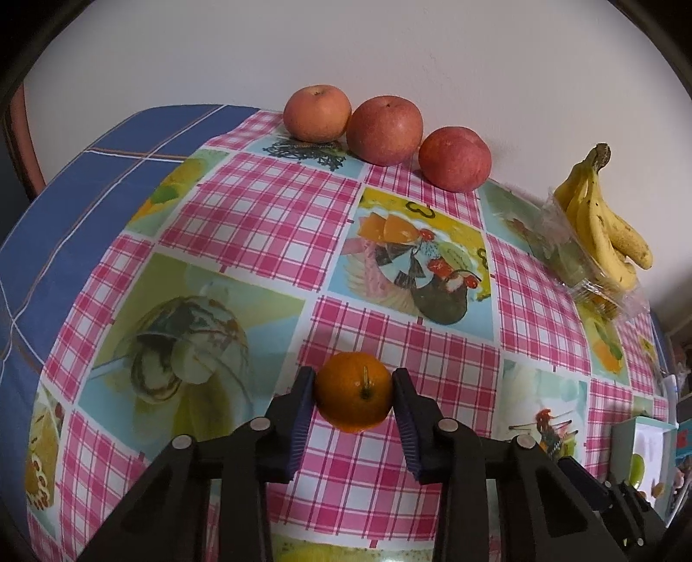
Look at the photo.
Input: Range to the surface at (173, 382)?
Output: Roughly 109 mm
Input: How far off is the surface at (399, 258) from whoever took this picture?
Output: Roughly 173 mm
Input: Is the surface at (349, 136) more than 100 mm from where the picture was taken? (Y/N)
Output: Y
